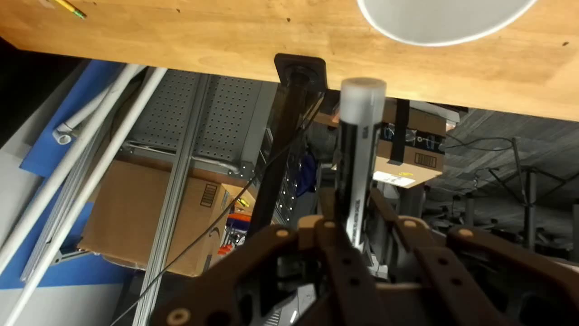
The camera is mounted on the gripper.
Between the spot at pixel (151,151) and the marker at (356,152), the nearer to the camera turns out to be the marker at (356,152).
Seen from the camera, the spot at pixel (91,225) lies at a depth of 110 centimeters.
The segment joining the marker at (356,152) and the spot at pixel (80,311) has a length of 202 centimeters.
The estimated depth of the spot at pixel (181,228) from the camera is 109 centimeters.
The spot at pixel (541,241) sits 399 centimeters from the camera.
Straight-line distance, the spot at pixel (207,68) to the spot at pixel (181,228): 68 centimeters.
